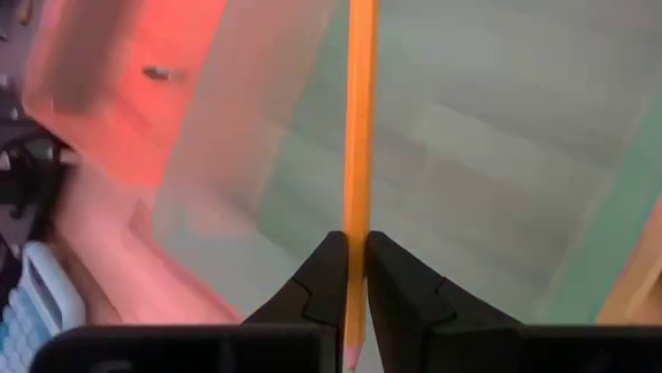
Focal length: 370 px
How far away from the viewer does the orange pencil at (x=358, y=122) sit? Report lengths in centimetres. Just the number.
10.3

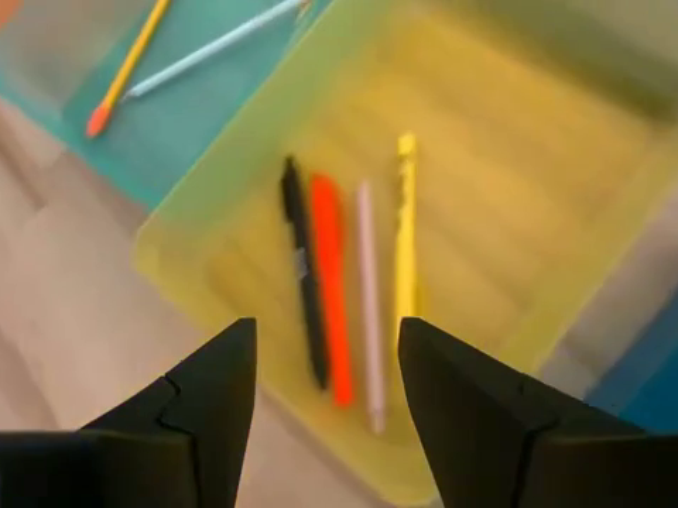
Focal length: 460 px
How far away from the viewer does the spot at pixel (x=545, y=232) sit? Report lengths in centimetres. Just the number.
27.4

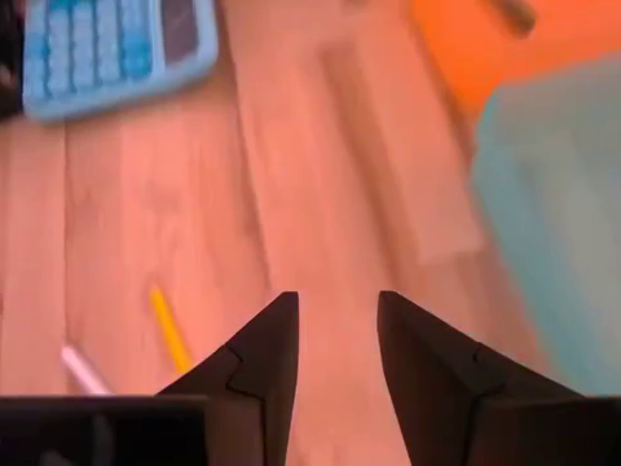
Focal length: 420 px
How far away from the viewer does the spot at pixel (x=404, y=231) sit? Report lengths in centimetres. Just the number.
27.0

